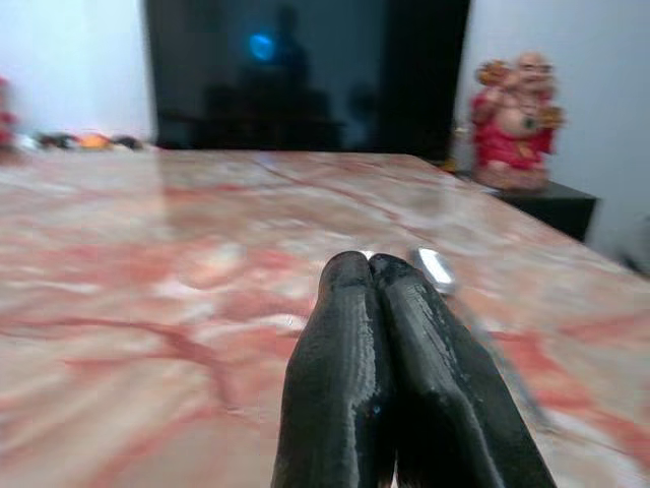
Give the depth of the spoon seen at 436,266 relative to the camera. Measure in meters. I'd say 0.342 meters.
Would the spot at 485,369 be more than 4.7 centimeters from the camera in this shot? yes
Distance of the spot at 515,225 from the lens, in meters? Somewhere near 0.513 meters.
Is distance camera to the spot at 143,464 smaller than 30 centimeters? yes
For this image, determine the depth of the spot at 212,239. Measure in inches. Maybe 16.7 inches.
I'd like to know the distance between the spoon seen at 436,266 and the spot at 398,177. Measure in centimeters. I get 42.5 centimeters.
